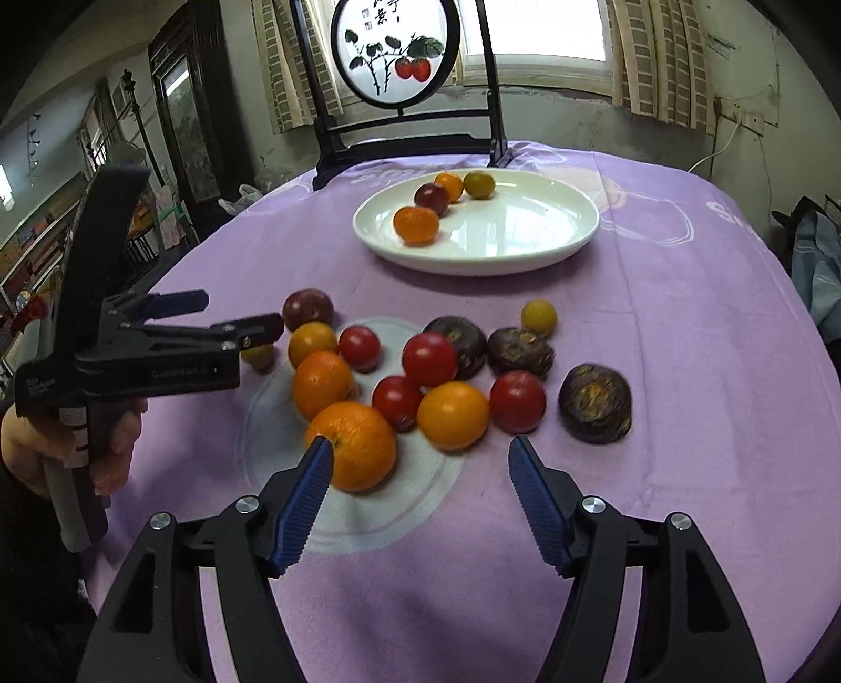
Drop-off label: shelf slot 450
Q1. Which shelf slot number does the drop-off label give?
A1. The label gives shelf slot 450.

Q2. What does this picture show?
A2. Small round fruits and some dark, wrinkled round items sit on a table with a purple cloth, near a white plate, with black gripper jaws in front and a hand holding another black gripper at the left.

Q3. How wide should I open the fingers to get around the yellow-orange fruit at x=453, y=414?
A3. 36 mm

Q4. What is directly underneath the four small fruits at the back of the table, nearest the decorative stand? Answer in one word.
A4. Plate

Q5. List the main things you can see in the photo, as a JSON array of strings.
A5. ["purple tablecloth", "white plate", "orange fruits", "red fruits", "dark wrinkled round items", "black gripper jaws", "hand holding a black gripper", "round decorative panel on a stand", "curtains", "window"]

